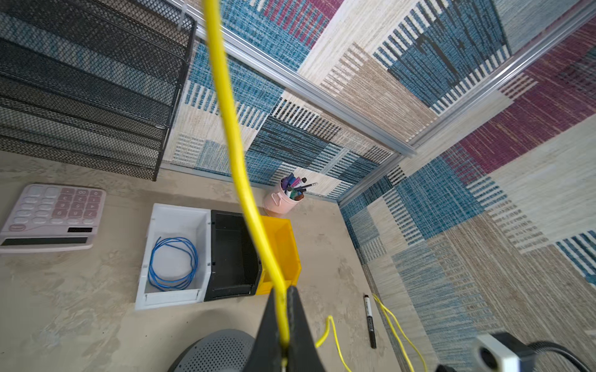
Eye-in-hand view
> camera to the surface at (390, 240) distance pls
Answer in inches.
32.6 in
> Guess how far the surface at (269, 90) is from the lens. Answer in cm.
53.7 cm
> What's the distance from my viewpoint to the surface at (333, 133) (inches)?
27.6 in
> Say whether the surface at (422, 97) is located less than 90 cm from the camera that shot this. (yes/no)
Yes
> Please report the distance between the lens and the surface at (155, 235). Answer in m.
0.469 m
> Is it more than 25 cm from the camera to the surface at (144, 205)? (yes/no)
Yes
